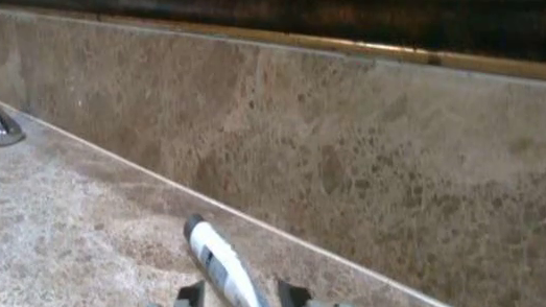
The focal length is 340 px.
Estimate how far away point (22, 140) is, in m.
0.482
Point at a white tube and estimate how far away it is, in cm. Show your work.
Position in the image: (226, 270)
Opposite edges: (217, 291), (247, 269)
Apparent span = √((247 - 217)² + (291 - 269)²) = 37 px
Real span ≈ 2.6 cm
Depth = focal length · real span / apparent span = 340 · 2.6 / 37 = 23.9 cm
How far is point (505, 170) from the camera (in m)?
0.204
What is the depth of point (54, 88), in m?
0.493
